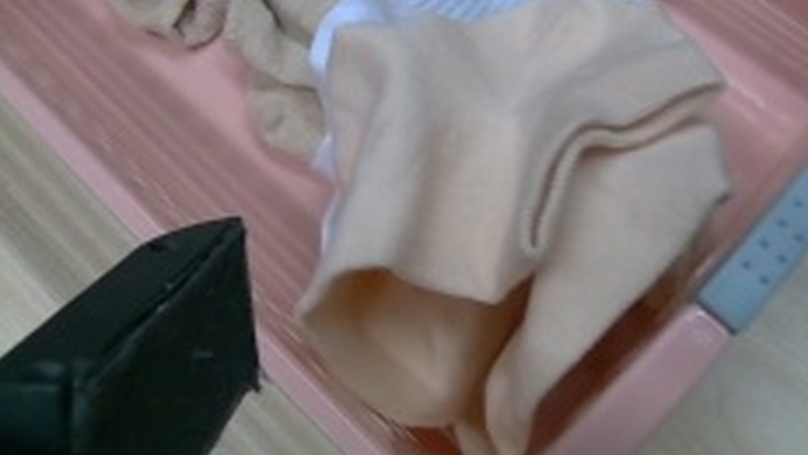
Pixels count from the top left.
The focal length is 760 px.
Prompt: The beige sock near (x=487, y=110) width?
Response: 73 mm

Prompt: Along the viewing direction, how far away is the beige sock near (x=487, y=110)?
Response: 183 mm

